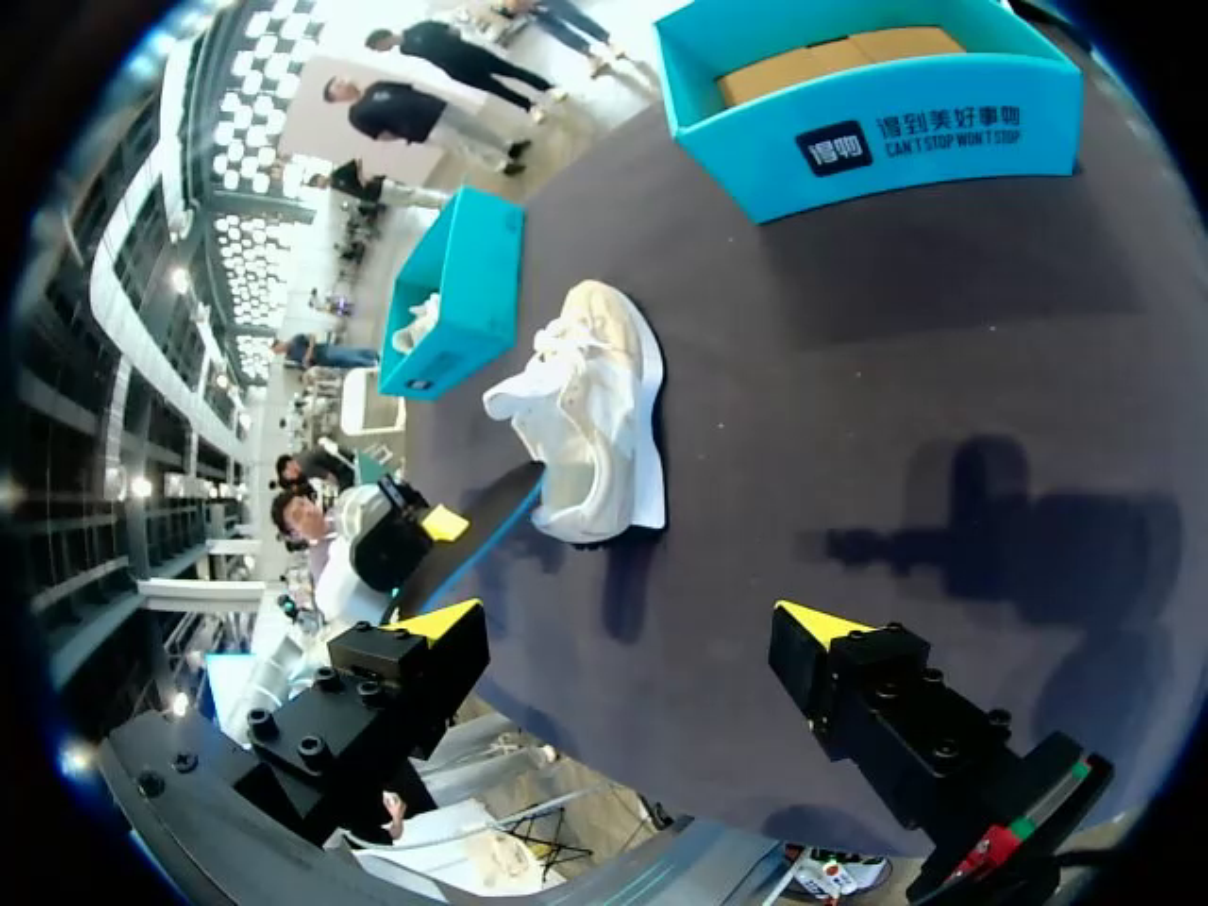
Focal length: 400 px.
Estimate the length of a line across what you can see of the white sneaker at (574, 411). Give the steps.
True span ≈ 15.6 cm
Opposite edges: (489, 413), (652, 411)
Apparent span = √((652 − 489)² + (413 − 411)²) = 163 px
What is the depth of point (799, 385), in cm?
30.6
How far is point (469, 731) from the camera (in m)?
1.696
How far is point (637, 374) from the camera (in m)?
0.380
